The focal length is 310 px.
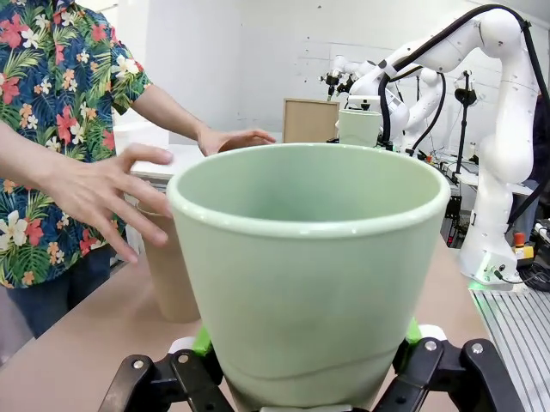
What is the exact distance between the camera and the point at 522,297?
25.87 inches

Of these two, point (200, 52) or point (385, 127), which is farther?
point (200, 52)

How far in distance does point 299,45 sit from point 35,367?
12.013 feet

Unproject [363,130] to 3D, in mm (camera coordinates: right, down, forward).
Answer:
(199, -182, 672)

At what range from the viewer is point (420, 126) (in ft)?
5.708

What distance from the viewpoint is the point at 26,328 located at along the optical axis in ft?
4.409

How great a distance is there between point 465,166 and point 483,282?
6.096 ft

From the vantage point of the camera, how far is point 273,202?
12.0 cm

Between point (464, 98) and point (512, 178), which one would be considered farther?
point (464, 98)

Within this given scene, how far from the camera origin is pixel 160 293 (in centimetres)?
37.0

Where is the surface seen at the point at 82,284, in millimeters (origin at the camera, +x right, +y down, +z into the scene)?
(-513, 195, 700)

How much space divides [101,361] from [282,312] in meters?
0.355

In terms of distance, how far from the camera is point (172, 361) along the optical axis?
0.090 m

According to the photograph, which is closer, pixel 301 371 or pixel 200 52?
pixel 301 371

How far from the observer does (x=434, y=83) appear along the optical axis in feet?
5.006

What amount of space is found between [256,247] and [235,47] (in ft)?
11.516

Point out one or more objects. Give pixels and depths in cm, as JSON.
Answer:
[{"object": "brown cup", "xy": [168, 275], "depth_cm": 35.2}]

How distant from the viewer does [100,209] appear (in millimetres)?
309
